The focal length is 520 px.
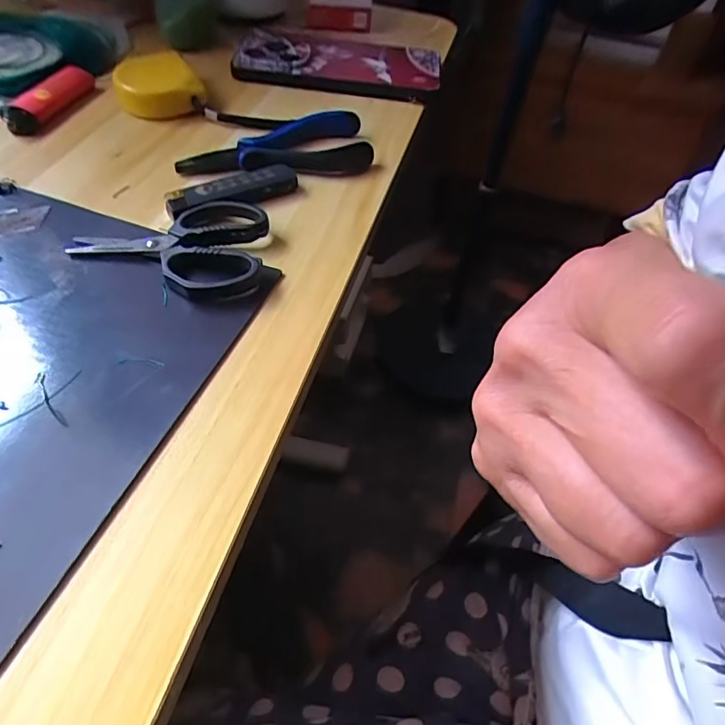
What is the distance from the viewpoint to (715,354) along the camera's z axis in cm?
8.2

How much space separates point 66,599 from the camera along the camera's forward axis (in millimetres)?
171

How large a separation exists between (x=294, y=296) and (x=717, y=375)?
0.210 metres

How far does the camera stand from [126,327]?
24.5cm

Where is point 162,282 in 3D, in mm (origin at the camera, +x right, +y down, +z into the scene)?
(-99, -39, 259)

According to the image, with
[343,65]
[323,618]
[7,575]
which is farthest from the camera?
[323,618]

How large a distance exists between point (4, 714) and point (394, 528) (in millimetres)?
947

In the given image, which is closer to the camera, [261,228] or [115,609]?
[115,609]

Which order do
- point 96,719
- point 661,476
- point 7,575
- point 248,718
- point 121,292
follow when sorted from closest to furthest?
point 661,476
point 96,719
point 7,575
point 121,292
point 248,718

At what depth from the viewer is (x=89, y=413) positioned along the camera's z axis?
21.3cm

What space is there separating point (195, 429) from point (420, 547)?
2.876 ft

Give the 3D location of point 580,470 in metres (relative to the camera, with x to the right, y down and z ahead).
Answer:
(0.050, 0.025, 0.120)

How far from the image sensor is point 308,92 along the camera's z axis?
1.348 feet

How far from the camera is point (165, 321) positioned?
249 millimetres

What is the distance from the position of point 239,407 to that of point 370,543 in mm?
868

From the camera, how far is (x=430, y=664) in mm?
397

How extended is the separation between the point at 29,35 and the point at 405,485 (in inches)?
37.08

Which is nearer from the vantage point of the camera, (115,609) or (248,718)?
(115,609)

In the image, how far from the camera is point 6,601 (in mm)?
169

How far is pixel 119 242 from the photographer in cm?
27.3

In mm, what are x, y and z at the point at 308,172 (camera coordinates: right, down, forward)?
(-34, -120, 331)

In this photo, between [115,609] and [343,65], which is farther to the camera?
[343,65]

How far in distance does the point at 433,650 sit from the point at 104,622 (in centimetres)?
30.5
